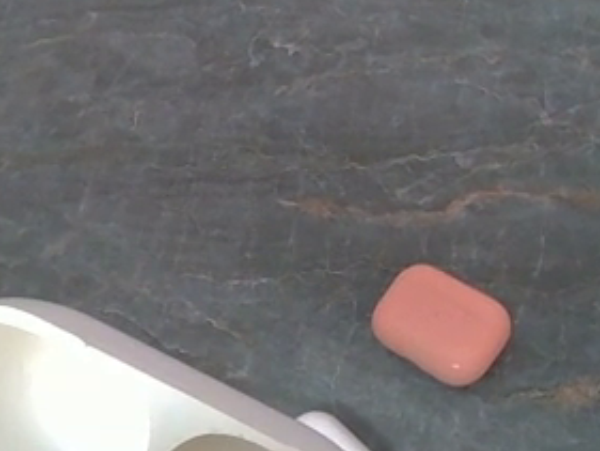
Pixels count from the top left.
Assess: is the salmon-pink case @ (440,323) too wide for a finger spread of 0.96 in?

yep

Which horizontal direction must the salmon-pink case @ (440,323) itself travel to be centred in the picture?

left

